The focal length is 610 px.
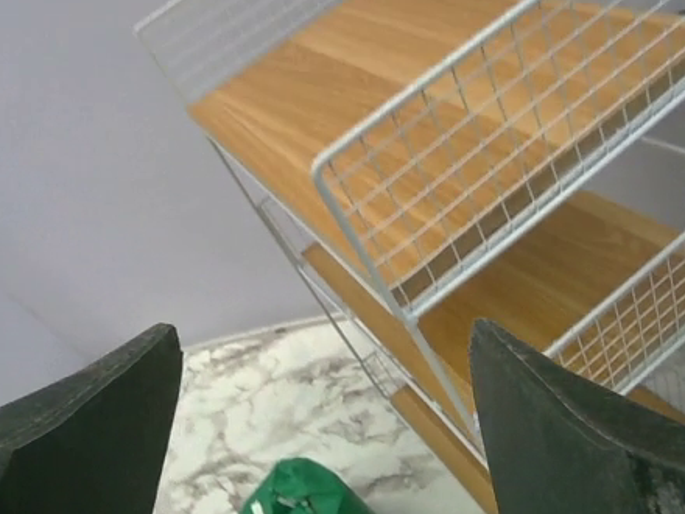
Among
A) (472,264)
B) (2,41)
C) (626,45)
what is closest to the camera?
(472,264)

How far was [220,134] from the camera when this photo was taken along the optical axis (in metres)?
0.407

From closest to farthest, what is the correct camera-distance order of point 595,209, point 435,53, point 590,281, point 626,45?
point 626,45, point 435,53, point 590,281, point 595,209

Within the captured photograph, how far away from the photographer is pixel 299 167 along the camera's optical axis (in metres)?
0.331

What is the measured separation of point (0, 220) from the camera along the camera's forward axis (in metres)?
0.816

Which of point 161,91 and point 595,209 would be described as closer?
point 595,209

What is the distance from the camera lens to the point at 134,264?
84.9 centimetres

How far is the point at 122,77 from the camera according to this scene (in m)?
0.642

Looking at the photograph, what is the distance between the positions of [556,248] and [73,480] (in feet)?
1.266

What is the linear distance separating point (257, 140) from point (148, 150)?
37.4cm

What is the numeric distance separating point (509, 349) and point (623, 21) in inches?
8.75

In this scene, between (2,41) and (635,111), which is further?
(2,41)

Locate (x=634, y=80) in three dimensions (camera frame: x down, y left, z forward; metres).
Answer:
(-0.075, -0.124, 0.256)

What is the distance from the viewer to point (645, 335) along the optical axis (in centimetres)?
35.5

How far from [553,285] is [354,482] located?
14.46 inches

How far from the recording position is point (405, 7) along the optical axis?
0.423m

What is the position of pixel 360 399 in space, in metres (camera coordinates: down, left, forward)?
(0.171, -0.022, 0.737)

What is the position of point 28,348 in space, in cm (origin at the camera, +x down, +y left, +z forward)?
(13.9, 48.0, 93.2)

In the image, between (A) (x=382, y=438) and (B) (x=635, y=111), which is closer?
(B) (x=635, y=111)

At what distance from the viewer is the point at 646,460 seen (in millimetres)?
62

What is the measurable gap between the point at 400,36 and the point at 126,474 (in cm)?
34.2

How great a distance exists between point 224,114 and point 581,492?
391 millimetres

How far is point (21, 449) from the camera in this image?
7.7cm
